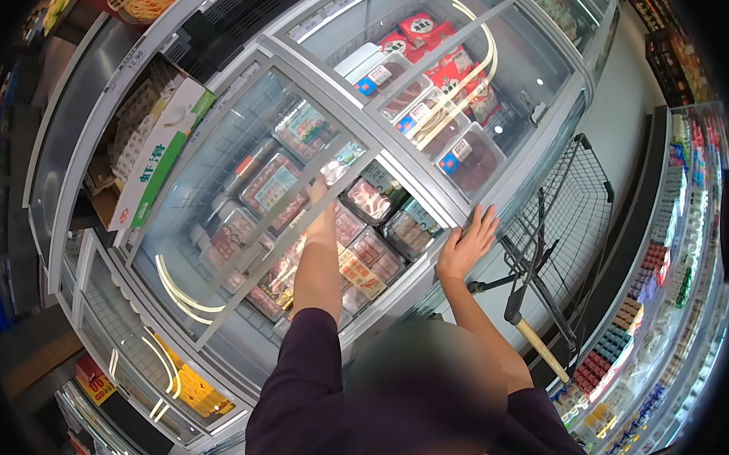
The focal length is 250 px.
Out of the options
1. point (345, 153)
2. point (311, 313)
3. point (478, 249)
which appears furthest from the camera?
point (345, 153)

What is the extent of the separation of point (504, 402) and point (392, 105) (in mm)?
778

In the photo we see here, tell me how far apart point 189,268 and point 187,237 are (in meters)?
0.112

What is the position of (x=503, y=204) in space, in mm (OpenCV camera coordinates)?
(317, -52, 515)

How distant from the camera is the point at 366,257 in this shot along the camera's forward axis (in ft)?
2.533

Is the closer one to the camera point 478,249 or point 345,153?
point 478,249

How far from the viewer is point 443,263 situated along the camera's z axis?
0.486 metres

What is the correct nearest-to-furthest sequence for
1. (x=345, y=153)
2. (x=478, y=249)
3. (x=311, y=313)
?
(x=311, y=313) → (x=478, y=249) → (x=345, y=153)

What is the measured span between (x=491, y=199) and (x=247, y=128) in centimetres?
68.5

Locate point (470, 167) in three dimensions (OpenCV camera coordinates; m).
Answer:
(0.337, -0.190, 0.738)

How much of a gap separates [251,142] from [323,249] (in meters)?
0.452

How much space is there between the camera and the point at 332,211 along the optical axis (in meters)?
0.593

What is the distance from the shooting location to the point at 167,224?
594 mm

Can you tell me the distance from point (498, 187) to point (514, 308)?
26.8 centimetres

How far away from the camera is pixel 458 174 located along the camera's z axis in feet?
2.392

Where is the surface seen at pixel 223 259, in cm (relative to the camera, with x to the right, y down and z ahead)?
(-44.8, 10.4, 71.7)

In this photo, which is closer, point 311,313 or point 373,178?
point 311,313

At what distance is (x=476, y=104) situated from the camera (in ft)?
2.706

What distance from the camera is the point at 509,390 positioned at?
0.251 m

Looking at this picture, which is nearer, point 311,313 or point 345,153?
point 311,313

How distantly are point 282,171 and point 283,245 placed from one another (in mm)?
325

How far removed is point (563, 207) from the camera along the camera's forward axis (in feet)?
3.132

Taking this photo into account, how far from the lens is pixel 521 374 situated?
0.904 feet
